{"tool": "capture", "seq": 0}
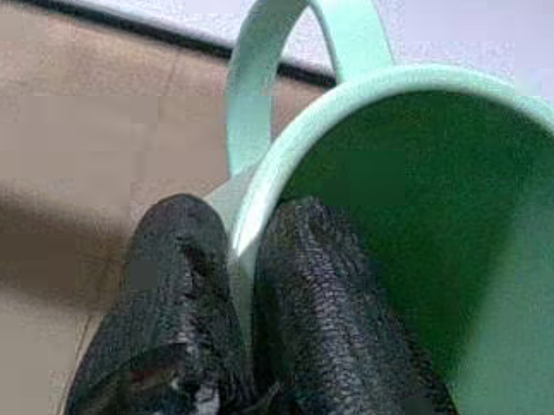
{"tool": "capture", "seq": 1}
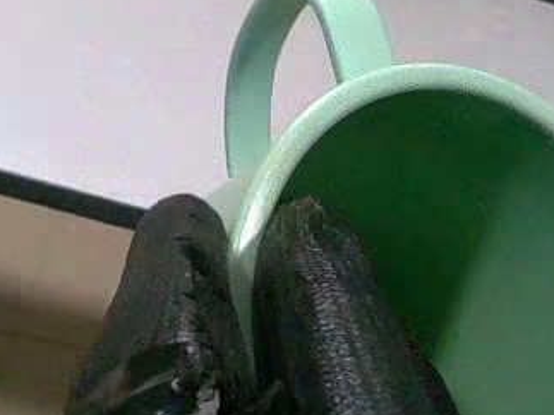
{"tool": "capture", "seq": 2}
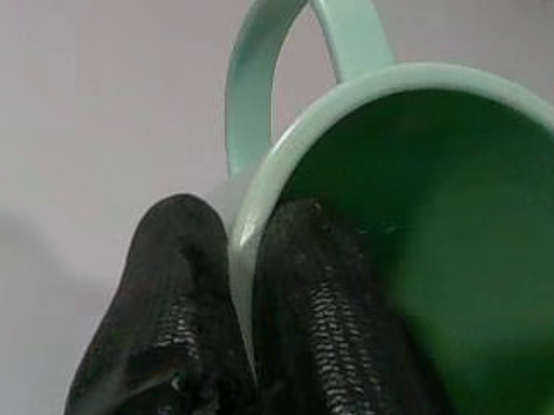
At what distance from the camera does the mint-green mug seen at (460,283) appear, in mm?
142 millimeters
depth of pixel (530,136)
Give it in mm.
115 millimeters
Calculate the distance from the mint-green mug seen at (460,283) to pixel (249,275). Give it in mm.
66 millimeters
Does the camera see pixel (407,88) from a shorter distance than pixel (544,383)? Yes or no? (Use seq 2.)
yes
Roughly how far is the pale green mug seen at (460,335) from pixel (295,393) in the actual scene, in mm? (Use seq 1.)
81 millimeters
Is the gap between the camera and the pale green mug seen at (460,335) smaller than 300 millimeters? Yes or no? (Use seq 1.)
yes
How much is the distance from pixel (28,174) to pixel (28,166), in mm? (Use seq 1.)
6 millimeters
